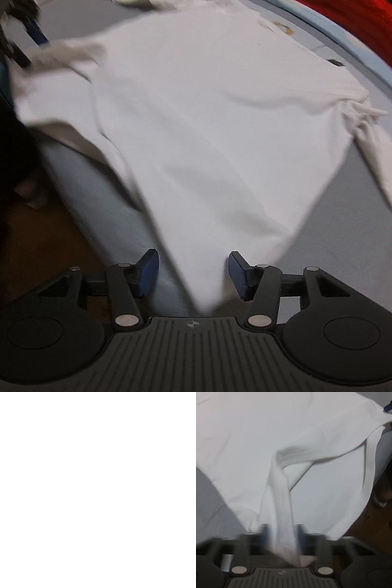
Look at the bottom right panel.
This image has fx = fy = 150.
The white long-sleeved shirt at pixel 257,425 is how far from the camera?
It's about 9.5 inches away.
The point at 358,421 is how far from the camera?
It's about 10.1 inches away.
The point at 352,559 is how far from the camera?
It's about 2.7 inches away.
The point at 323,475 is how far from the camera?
It's about 8.2 inches away.
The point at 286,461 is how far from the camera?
It's about 7.8 inches away.
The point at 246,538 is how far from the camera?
It's about 3.7 inches away.
